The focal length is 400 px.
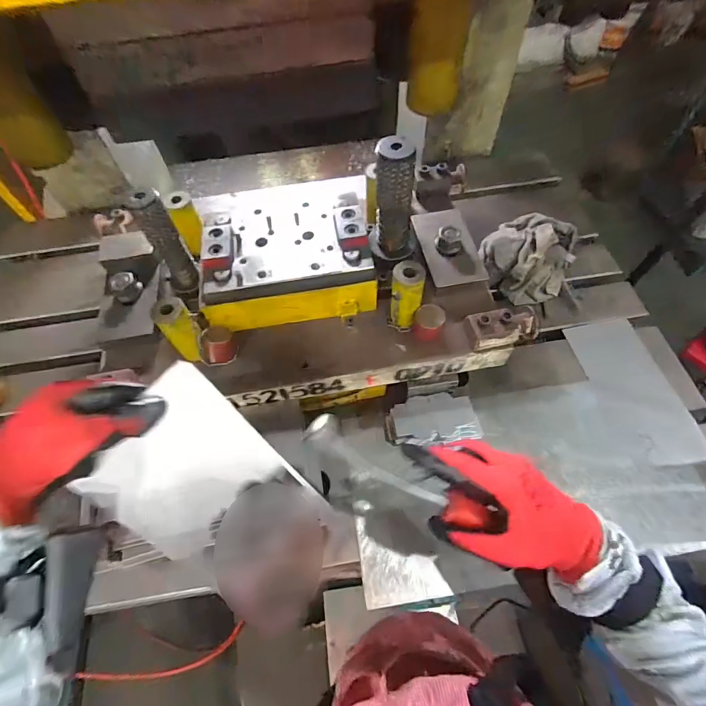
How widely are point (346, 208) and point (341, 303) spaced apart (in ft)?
0.45

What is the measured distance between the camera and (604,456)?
0.60 metres

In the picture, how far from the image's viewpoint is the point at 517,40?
2.431 feet

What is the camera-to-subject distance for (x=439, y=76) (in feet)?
0.94

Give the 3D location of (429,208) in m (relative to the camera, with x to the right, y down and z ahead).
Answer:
(0.136, -0.256, 0.705)

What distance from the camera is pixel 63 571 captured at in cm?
26.2

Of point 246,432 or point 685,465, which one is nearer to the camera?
point 246,432

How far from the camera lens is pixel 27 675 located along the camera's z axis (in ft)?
0.80

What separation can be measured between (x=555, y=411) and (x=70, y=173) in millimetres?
1059

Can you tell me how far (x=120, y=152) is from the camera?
2.804ft

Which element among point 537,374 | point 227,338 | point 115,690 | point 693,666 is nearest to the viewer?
point 693,666

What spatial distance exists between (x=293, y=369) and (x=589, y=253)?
2.164ft

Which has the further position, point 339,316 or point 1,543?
point 339,316

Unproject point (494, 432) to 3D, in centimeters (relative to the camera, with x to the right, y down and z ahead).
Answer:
(22.2, 12.5, 62.5)

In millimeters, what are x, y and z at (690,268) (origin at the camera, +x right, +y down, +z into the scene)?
(1869, -471, 2209)

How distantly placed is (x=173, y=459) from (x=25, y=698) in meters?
0.16

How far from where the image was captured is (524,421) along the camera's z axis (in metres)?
0.63

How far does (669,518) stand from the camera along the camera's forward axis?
1.800 feet

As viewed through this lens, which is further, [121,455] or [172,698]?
[172,698]

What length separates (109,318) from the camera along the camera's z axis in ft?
1.87

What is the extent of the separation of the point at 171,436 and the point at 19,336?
0.70 metres

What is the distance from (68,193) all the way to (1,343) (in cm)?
35.3

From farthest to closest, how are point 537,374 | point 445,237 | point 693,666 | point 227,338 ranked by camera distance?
1. point 537,374
2. point 445,237
3. point 227,338
4. point 693,666
